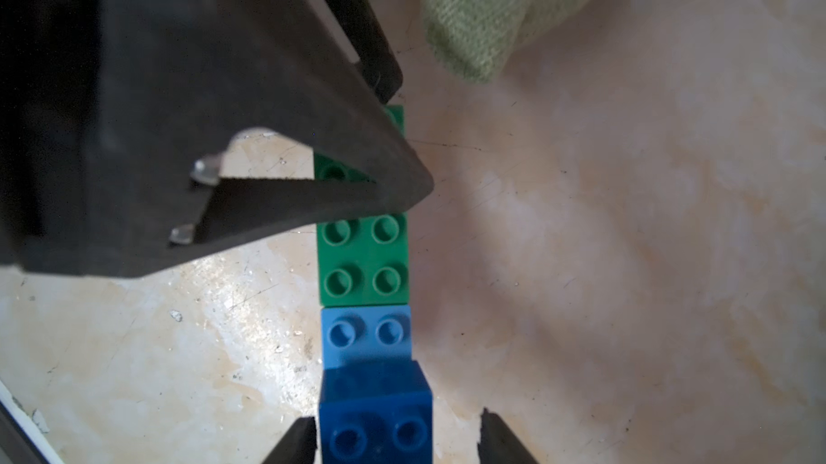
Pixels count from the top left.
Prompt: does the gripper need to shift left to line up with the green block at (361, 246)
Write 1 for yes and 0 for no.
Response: 1

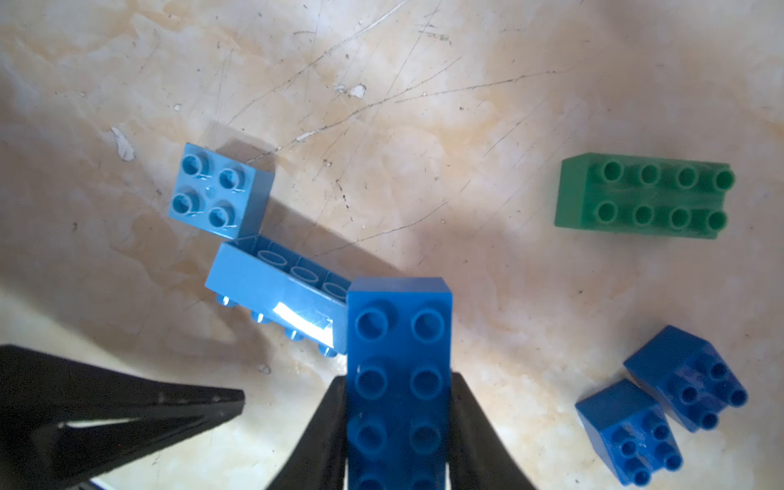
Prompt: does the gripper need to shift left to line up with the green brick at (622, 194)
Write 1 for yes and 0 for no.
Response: 0

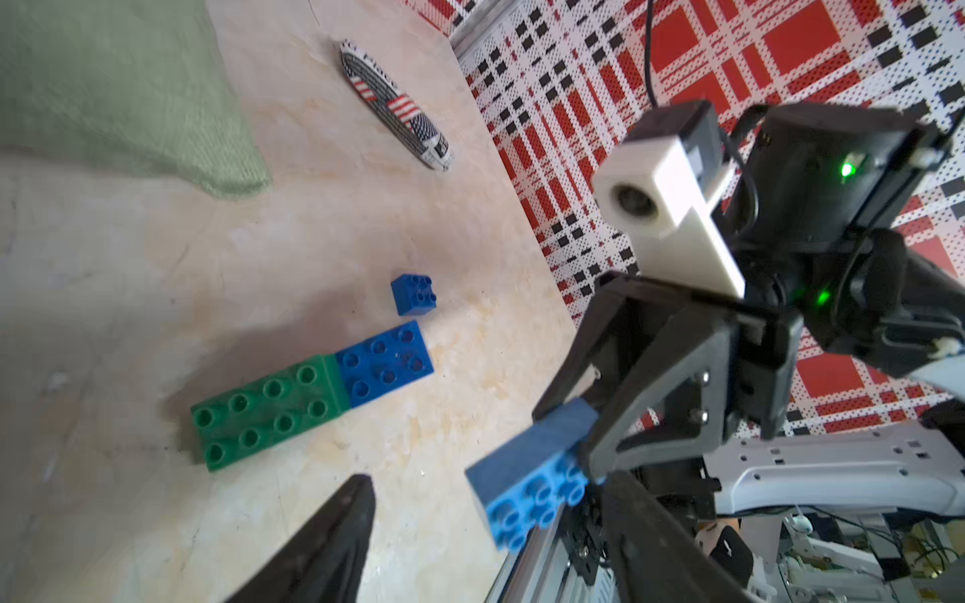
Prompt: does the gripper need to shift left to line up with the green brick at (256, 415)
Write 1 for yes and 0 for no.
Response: 1

